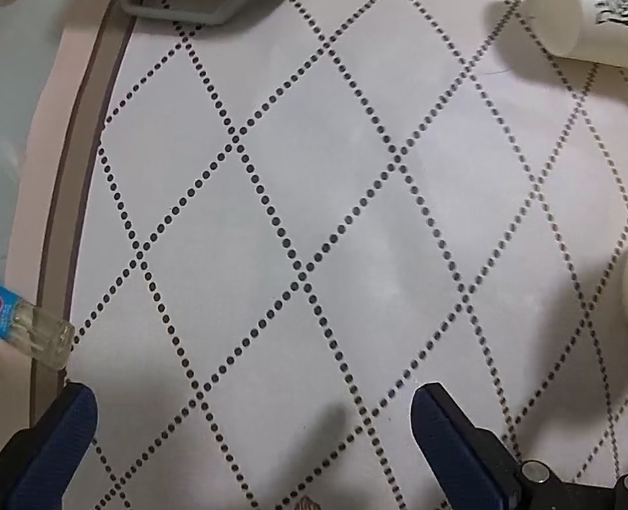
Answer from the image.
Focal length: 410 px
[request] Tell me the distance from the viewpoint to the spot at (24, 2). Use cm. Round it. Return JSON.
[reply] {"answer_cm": 18}
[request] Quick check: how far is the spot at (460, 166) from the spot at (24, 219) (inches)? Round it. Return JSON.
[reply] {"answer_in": 8}
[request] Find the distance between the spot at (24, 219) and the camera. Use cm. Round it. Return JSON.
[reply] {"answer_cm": 16}
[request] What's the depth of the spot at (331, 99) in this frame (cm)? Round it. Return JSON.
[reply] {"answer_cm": 17}
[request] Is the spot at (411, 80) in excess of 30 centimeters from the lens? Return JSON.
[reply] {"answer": false}
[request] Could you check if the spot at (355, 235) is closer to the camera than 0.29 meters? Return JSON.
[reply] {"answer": true}
